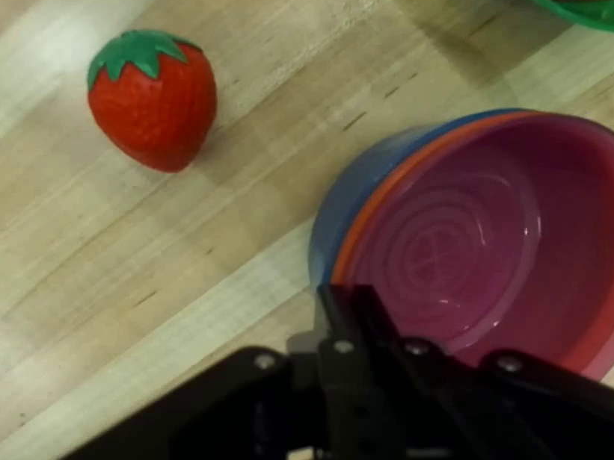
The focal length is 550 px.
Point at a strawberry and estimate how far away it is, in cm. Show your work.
Pixel: (152, 89)
Edges: (90, 65), (211, 125)
Apparent span = sqrt((211 - 90)**2 + (125 - 65)**2) = 135 px
Actual span ~ 4.4 cm
Distance = focal length * actual span / apparent span = 550 * 4.4 / 135 = 17.9 cm
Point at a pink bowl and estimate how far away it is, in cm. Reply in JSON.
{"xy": [505, 238], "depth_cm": 22.5}
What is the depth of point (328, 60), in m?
0.217
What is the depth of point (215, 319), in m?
0.258
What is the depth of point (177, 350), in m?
0.264
